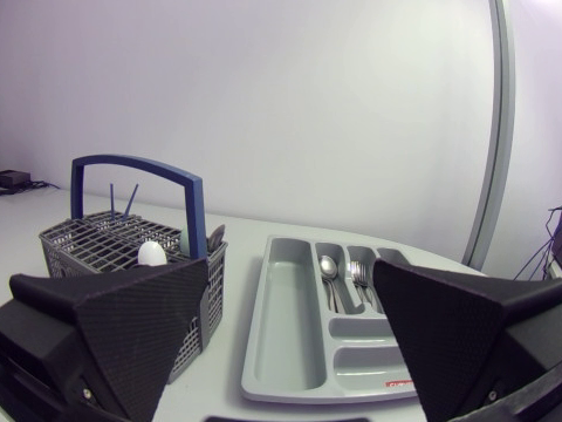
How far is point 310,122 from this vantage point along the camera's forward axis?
2.424 feet

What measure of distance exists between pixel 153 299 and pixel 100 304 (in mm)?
20

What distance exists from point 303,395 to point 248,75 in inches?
30.08

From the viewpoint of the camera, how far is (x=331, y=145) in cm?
75.6

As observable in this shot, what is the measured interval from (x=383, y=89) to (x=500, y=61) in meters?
0.380

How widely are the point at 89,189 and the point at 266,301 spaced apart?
840 millimetres

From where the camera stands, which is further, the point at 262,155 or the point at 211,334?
the point at 262,155

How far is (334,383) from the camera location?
0.219 metres

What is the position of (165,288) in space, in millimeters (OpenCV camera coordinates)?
(-34, 23, 70)

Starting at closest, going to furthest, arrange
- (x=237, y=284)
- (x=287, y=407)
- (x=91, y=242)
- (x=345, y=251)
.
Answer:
(x=287, y=407)
(x=91, y=242)
(x=237, y=284)
(x=345, y=251)

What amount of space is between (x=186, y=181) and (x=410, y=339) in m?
0.215

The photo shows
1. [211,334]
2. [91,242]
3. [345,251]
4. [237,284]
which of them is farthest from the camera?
[345,251]

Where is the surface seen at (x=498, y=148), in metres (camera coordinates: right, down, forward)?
(0.562, -0.156, 0.508)

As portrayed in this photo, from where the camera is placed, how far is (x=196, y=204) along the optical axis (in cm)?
23.4

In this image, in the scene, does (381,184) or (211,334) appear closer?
(211,334)

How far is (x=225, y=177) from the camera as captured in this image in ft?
2.590

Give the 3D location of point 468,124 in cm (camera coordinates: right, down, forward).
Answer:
(64.5, -29.0, 71.5)

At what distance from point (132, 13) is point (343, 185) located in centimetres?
95.7

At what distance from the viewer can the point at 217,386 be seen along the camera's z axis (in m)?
0.235

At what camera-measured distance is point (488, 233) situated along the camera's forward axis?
550 millimetres

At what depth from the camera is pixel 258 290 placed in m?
0.352

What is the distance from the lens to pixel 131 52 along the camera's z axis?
0.677m

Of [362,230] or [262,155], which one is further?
[362,230]
